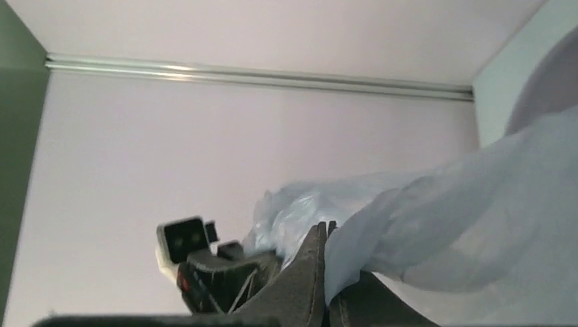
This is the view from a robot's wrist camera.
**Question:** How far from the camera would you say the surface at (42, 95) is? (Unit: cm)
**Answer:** Roughly 108.5 cm.

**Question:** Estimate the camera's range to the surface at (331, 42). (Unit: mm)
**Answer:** 898 mm from the camera.

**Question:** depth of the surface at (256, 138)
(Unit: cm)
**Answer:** Looks like 96.9 cm.

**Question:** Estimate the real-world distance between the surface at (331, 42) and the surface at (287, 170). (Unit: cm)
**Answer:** About 28.5 cm.

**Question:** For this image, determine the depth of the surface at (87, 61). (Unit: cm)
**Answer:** 99.2 cm.

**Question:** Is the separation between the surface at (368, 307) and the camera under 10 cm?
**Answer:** Yep

